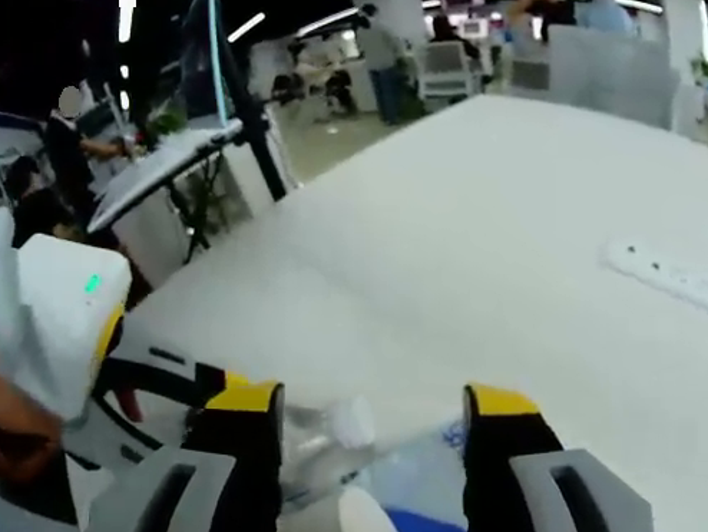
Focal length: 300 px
Give the 3D distance separating the surface at (165, 255) and the surface at (178, 409). Measure in mm. Roughly is fine.
Answer:
approximately 1593 mm
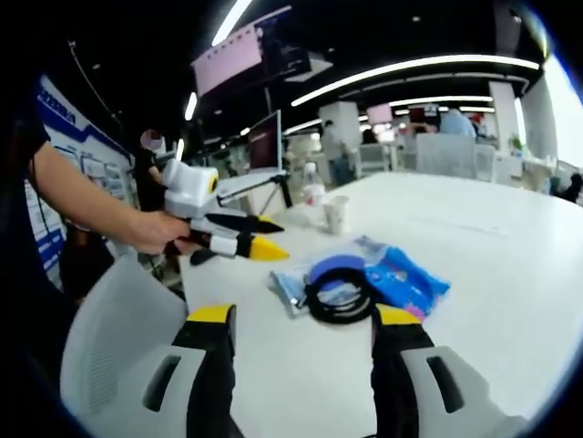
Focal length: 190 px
Give the 3D distance separating the surface at (232, 139) and the surface at (342, 153). Measure in mm. Roughly is fine.
Answer:
approximately 3149 mm
